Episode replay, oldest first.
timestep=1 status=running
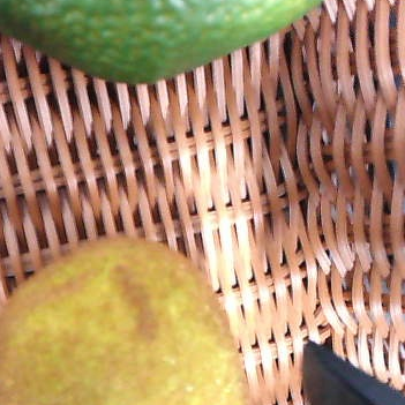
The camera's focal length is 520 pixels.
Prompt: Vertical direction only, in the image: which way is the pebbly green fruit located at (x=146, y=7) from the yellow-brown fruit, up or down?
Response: up

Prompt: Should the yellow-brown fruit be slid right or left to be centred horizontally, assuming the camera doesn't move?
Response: right

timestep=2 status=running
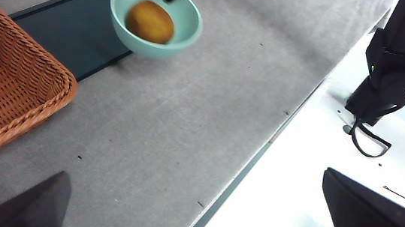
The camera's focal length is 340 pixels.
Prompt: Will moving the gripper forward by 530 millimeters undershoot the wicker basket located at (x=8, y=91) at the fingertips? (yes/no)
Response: no

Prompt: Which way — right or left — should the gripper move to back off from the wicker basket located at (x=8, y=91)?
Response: right

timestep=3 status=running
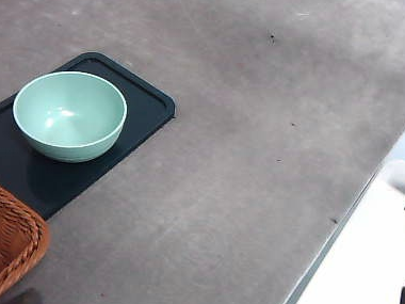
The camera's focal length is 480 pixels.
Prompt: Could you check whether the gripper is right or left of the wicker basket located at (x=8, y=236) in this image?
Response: right

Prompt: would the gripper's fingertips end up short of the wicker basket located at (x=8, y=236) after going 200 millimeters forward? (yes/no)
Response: yes

